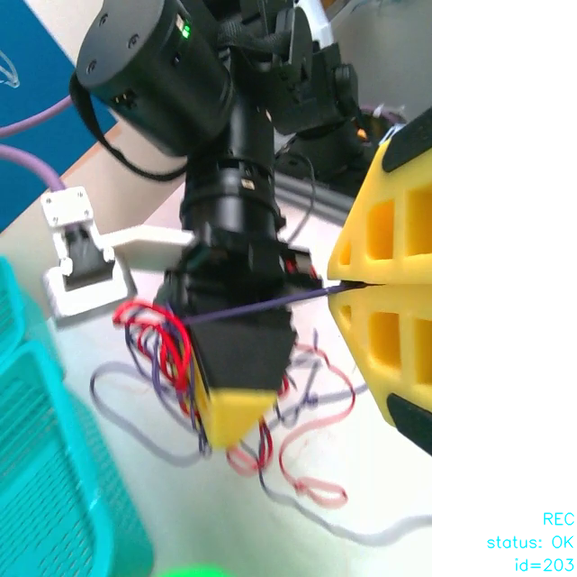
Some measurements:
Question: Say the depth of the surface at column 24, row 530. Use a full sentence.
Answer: Relative to the camera, the surface at column 24, row 530 sits at a depth of 36.9 cm.

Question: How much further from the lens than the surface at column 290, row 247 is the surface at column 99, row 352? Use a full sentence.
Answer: The depth gap between the surface at column 290, row 247 and the farther surface at column 99, row 352 is 30.2 cm.

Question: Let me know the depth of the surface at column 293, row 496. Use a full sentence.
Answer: In this image, the depth of the surface at column 293, row 496 is roughly 27.0 cm.

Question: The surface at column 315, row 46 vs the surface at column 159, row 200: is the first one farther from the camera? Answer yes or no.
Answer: No

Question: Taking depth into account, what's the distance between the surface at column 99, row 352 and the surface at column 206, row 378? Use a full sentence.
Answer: The estimated distance from the surface at column 206, row 378 to the surface at column 99, row 352 is 35.1 cm.

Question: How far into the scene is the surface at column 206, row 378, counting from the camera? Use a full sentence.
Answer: The surface at column 206, row 378 lies at roughly 16.2 cm from the camera.

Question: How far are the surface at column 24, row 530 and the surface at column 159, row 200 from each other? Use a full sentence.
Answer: Measured in 3D, the distance from the surface at column 24, row 530 to the surface at column 159, row 200 is 53.1 cm.

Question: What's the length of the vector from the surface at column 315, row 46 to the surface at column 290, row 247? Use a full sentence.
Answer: The actual distance between the surface at column 315, row 46 and the surface at column 290, row 247 is close to 24.7 cm.

